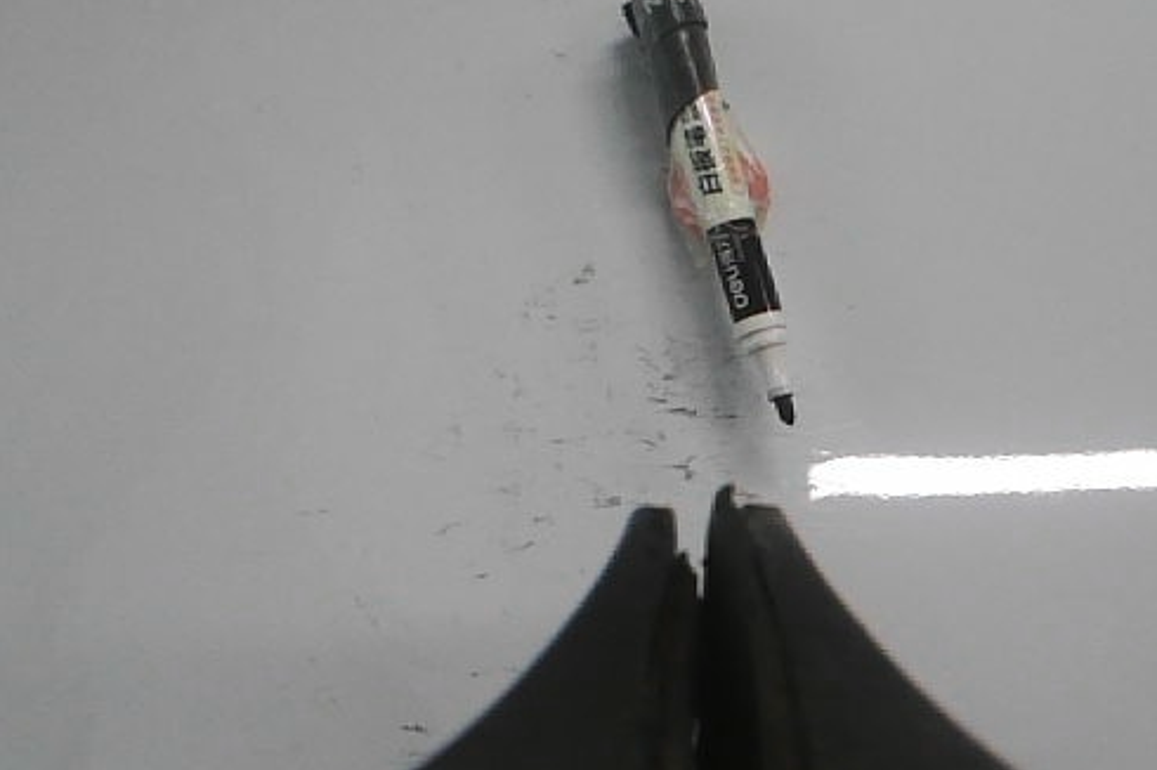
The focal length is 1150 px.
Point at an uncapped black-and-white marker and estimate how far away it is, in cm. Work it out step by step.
Position in the image: (716, 204)
Edge pixels: (673, 214), (766, 179)
Apparent size = √((766 - 673)² + (214 - 179)²) = 99 px
Physical size ≈ 2.9 cm
Depth = focal length · physical size / apparent size = 1150 · 2.9 / 99 = 33.7 cm
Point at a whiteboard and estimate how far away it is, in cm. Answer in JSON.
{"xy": [239, 168], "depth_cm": 35.6}
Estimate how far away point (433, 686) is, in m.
0.33
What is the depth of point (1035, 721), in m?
0.32
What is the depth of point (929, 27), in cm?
35.8
